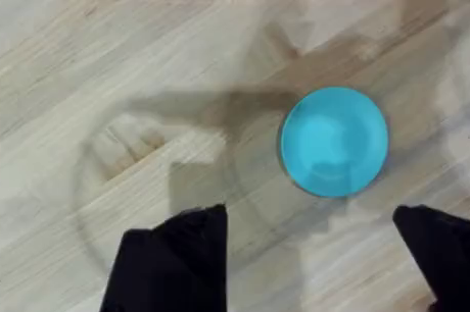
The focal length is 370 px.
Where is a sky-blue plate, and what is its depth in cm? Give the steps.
Position in the image: (335, 134)
Opposite edges: (334, 87), (334, 196)
Apparent span = 196 - 87 = 109 px
True span ~ 11.4 cm
Depth = focal length * true span / apparent span = 370 * 11.4 / 109 = 38.7 cm
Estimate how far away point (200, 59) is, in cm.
37.8
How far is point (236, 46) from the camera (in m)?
0.380
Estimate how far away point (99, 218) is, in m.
0.389
